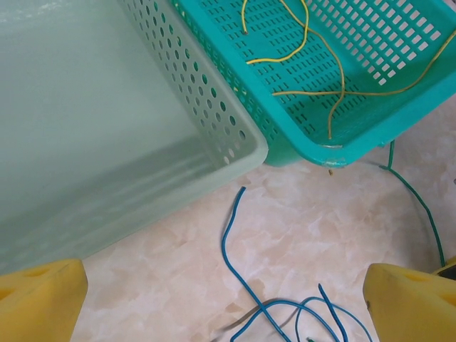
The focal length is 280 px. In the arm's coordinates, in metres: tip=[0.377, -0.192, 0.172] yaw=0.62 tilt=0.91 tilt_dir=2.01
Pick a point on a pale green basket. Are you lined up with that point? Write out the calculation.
Pale green basket: pixel (214, 121)
Going straight down, the gripper lands at: (181, 291)
Offset right in the image ≈ 0.015 m
Offset up in the image ≈ 0.138 m
Image right, in the arm's axes = (cos(yaw), sin(yaw)) = (cos(0.62), sin(0.62)) = (0.814, 0.581)
Image up, in the arm's axes = (-sin(yaw), cos(yaw)) = (-0.581, 0.814)
Move = offset right · image right + offset up · image up = 0.015 · (0.814, 0.581) + 0.138 · (-0.581, 0.814) = (-0.068, 0.121) m
Goal = tip + move = (0.377, -0.192) + (-0.068, 0.121) = (0.309, -0.071) m
Distance to move = √((-0.068)² + 0.121²) = 0.139 m
Lined up (within 0.02 m)? 0.139 ≥ 0.02, so no
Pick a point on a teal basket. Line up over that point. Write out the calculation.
Teal basket: pixel (306, 149)
Going straight down, the gripper lands at: (181, 291)
Offset right in the image ≈ 0.066 m
Offset up in the image ≈ 0.083 m
Image right, in the arm's axes = (cos(yaw), sin(yaw)) = (cos(0.62), sin(0.62)) = (0.814, 0.581)
Image up, in the arm's axes = (-sin(yaw), cos(yaw)) = (-0.581, 0.814)
Move = offset right · image right + offset up · image up = 0.066 · (0.814, 0.581) + 0.083 · (-0.581, 0.814) = (0.006, 0.106) m
Goal = tip + move = (0.377, -0.192) + (0.006, 0.106) = (0.383, -0.086) m
Distance to move = √(0.006² + 0.106²) = 0.106 m
Lined up to begin with (within 0.02 m)? 0.106 ≥ 0.02, so no
